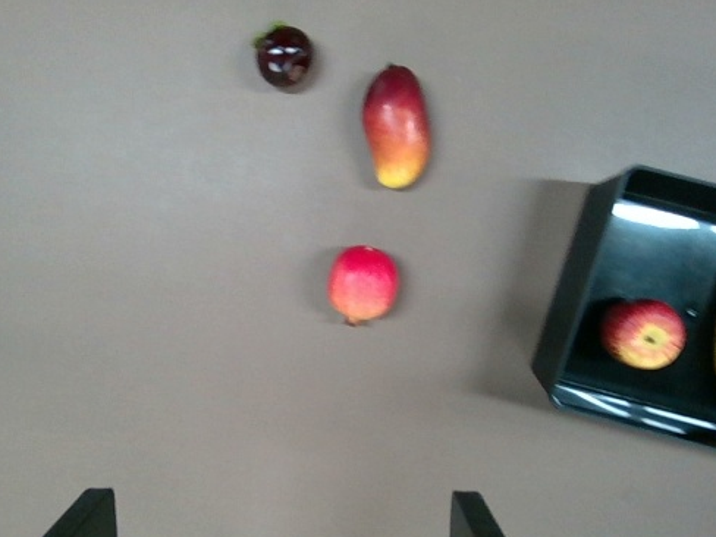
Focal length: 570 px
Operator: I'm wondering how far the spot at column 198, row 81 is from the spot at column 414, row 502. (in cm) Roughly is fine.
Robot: Roughly 55 cm.
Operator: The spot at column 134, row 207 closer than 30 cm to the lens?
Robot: Nope.
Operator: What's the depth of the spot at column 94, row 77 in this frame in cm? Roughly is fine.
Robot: Roughly 64 cm.
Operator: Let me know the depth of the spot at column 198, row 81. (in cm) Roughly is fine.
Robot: Roughly 64 cm.
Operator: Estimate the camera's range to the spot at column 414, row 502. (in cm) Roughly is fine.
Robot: Roughly 68 cm.
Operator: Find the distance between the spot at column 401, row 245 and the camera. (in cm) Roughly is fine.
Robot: Roughly 65 cm.
